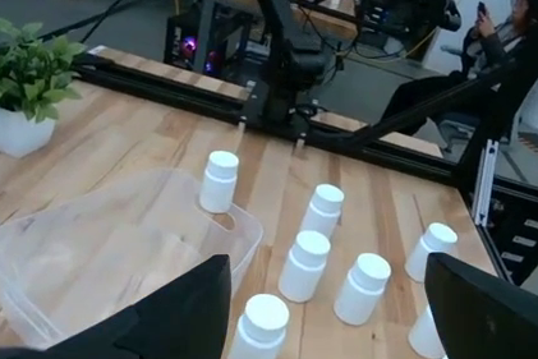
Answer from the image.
Which is further into the scene, the bottle @ x=260, y=336 or the cap @ x=371, y=272? The cap
How much is the width of the cap @ x=371, y=272? A rough figure will do. Say it as you would aloud. Thirty-three millimetres
